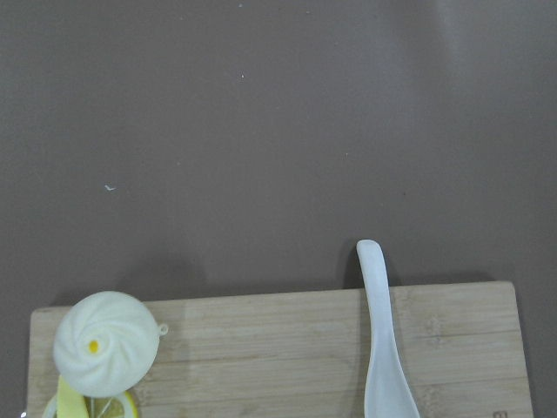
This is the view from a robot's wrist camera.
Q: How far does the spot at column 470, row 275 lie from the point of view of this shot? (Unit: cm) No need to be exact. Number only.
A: 31
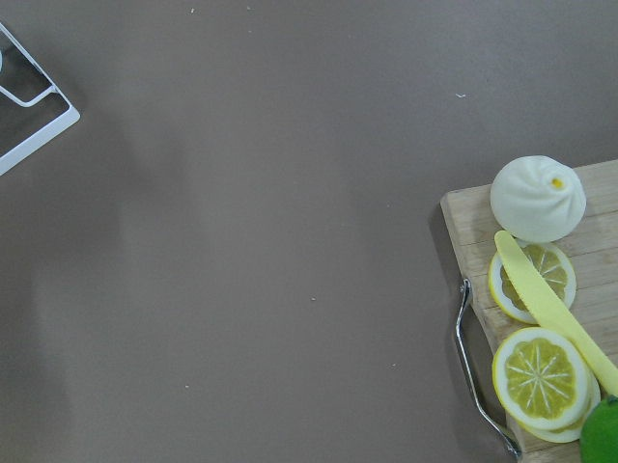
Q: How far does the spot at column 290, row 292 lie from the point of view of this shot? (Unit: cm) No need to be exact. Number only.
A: 32
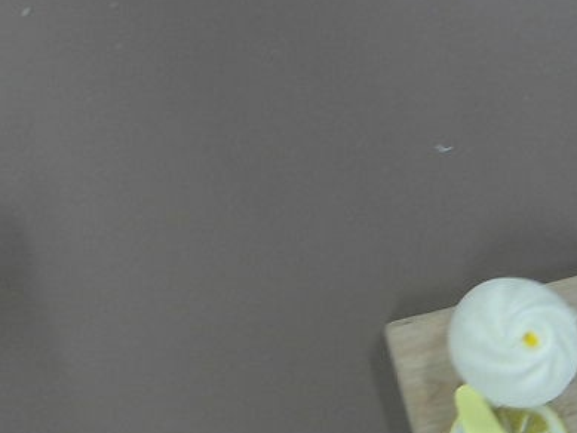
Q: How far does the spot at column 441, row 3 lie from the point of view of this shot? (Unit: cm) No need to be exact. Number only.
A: 37
